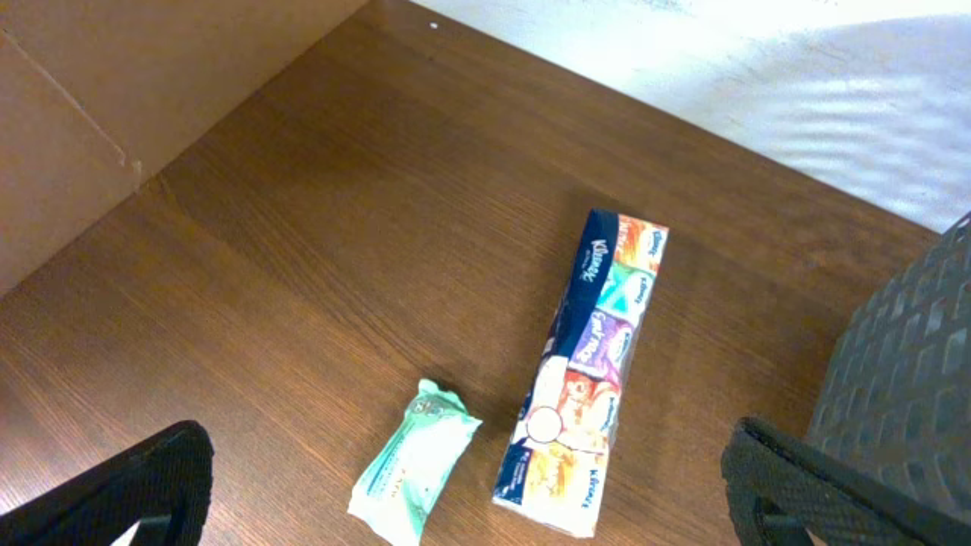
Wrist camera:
Depth of the long colourful tissue pack at (551, 480) from the viewer? Somewhere near 34.9 cm.
Quick sanity check: is the pale green wipes packet closer than 13 cm to the end effector tips? nope
Is the long colourful tissue pack at (551, 480) on the left or right of the gripper as seen in the photo? Right, as far as I can tell.
How far above or below the gripper's pointing line is the long colourful tissue pack at (551, 480) in the wrist camera image? The long colourful tissue pack at (551, 480) is 21.3 cm down.
